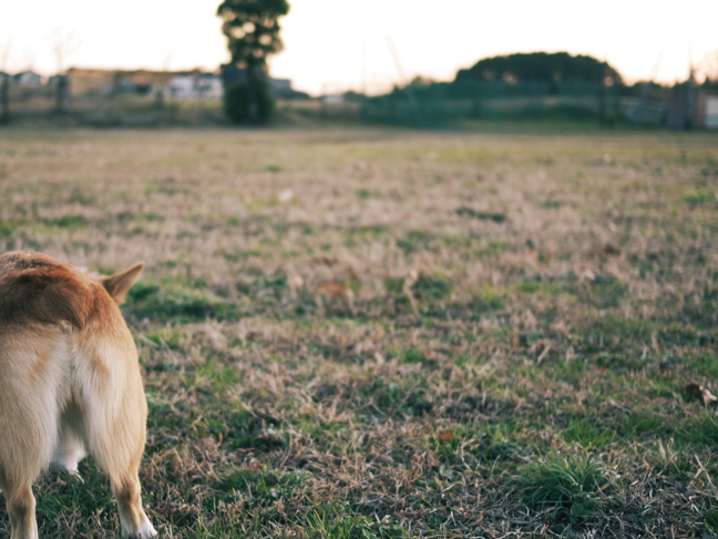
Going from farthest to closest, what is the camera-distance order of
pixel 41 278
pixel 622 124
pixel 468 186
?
pixel 622 124 → pixel 468 186 → pixel 41 278

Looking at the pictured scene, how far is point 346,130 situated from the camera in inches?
1168

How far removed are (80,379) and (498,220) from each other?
610 centimetres

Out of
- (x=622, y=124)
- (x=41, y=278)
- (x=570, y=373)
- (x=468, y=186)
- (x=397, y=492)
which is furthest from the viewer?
(x=622, y=124)

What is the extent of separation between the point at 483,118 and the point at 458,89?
2.03 metres

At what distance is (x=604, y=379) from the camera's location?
10.2ft

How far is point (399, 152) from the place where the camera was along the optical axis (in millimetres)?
16229

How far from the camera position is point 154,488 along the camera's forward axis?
2.16m

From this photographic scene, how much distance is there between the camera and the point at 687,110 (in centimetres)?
2879

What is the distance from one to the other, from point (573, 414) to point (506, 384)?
0.36 metres

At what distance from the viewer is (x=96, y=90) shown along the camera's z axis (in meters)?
34.4

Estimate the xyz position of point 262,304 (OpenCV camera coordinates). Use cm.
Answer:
(-68, 24, 425)

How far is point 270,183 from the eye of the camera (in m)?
9.92

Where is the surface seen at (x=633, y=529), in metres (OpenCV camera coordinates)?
(0.87, 0.83, 2.03)

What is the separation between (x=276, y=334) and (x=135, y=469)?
1.80 meters

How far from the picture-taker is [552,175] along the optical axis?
446 inches

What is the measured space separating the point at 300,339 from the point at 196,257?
6.89 ft

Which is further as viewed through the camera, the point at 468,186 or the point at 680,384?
the point at 468,186

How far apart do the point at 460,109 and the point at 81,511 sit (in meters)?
32.3

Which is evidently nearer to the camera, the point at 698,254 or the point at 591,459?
the point at 591,459

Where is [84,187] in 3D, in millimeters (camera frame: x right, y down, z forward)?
(-4126, -1227, 9057)

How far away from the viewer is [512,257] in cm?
548

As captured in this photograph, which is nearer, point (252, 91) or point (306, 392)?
point (306, 392)
